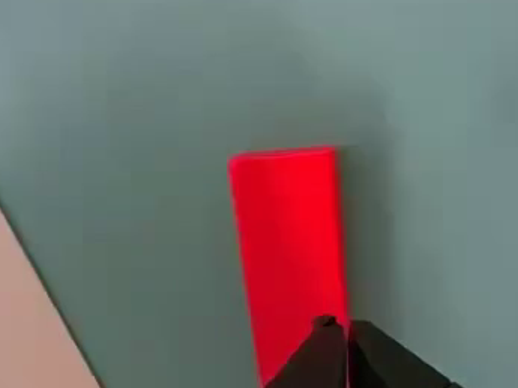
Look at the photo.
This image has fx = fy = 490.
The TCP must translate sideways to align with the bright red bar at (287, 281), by 1.4 centimetres to the left.
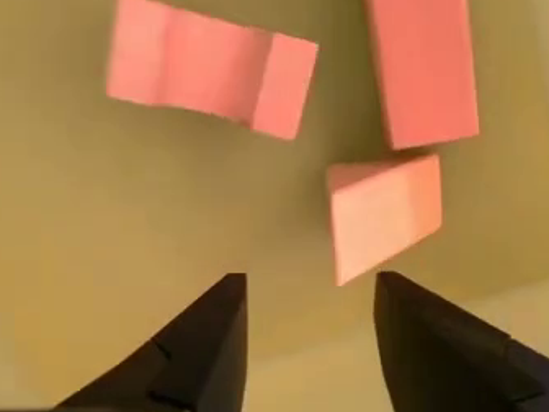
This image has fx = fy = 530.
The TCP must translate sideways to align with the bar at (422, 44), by 3.7 centimetres to the right.
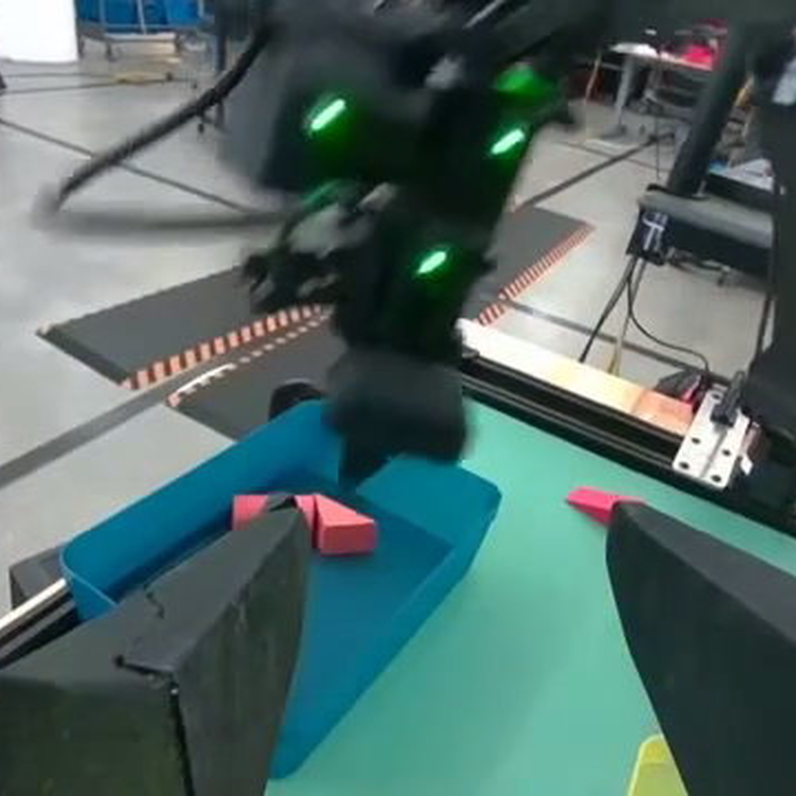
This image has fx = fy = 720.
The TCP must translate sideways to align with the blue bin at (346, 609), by 4.7 centimetres to the left.
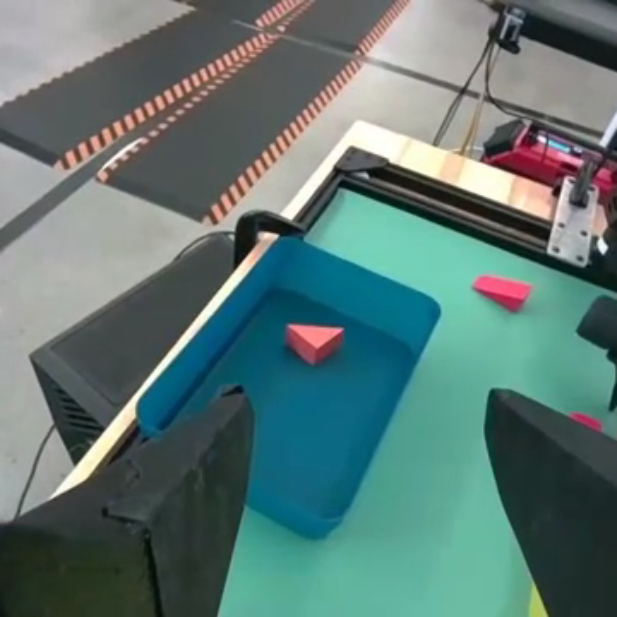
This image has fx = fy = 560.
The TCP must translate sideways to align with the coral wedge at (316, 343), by 1.7 centimetres to the left.
